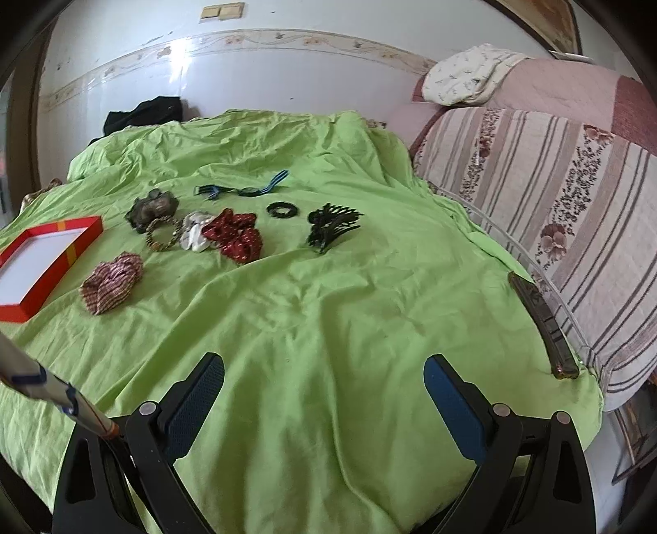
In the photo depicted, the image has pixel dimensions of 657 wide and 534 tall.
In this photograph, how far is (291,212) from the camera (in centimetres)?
42.2

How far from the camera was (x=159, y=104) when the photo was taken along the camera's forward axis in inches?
23.07

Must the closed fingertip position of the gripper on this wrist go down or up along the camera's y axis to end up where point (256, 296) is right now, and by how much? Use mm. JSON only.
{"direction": "up", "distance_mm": 23}

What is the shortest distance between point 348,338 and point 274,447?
103 mm

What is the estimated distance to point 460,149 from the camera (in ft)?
1.54

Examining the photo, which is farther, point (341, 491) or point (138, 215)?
point (138, 215)

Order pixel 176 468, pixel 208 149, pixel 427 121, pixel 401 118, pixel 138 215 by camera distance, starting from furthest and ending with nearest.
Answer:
pixel 401 118 > pixel 427 121 > pixel 208 149 > pixel 138 215 > pixel 176 468

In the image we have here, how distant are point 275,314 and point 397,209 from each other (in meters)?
0.35

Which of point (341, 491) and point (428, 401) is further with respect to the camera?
point (428, 401)

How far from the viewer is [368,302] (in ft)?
0.81

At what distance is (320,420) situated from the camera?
0.460ft

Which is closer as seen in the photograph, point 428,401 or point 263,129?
point 428,401

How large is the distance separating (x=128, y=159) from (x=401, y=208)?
0.76m

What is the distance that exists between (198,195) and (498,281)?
0.57m

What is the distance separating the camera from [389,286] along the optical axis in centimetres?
27.6

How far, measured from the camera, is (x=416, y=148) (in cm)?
63.4

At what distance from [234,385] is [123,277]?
0.17 m

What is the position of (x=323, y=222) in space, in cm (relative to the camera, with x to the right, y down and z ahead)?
(-0.1, -8.4, 34.3)

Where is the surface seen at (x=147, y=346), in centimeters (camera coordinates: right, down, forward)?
(-14.6, 5.2, 16.7)

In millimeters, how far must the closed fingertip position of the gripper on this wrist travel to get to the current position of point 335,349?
57

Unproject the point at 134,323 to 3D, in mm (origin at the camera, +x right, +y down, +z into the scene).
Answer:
(-174, 37, 182)

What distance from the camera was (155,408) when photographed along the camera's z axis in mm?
62

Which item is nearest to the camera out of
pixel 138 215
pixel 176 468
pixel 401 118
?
pixel 176 468

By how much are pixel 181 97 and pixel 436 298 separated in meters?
1.07

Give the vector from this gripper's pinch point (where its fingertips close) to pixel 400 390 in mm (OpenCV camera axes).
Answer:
(53, 40, 34)

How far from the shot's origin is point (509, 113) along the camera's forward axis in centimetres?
31.9

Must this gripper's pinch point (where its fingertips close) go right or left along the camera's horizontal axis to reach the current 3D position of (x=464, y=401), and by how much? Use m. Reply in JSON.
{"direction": "right", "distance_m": 0.048}
